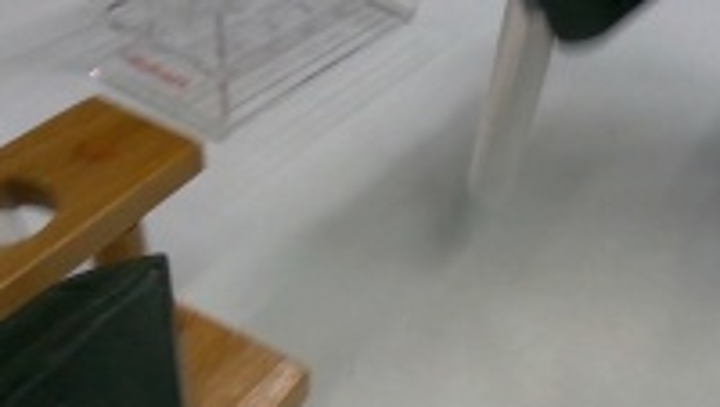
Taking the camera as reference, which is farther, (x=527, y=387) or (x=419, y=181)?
(x=419, y=181)

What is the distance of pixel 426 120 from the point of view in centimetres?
37.4

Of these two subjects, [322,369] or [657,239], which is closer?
[322,369]

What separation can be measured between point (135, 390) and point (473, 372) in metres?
0.193

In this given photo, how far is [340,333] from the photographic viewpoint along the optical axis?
0.889 ft

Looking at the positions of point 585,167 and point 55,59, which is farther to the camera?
point 55,59

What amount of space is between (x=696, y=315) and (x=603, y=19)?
0.446ft

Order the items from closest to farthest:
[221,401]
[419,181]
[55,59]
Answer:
1. [221,401]
2. [419,181]
3. [55,59]

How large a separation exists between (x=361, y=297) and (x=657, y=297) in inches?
4.54

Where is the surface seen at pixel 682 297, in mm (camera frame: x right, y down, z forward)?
(127, 37, 293)

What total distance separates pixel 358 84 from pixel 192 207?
11.7 centimetres

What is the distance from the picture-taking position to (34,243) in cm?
17.5

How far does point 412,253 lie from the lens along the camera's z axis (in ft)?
0.995

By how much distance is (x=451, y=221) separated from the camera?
0.320 metres

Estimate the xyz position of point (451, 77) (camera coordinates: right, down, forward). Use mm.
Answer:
(48, -64, 404)

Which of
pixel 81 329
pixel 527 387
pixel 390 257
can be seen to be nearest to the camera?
pixel 81 329

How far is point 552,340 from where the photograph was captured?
0.274 m

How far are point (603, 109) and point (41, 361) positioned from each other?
1.192 ft

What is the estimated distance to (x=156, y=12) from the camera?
0.363 meters

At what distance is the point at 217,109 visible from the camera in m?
0.357

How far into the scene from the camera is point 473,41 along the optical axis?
1.426 ft

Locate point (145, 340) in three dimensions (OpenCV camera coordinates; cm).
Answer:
(-2.2, 1.4, 8.4)

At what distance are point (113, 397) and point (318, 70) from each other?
329 mm
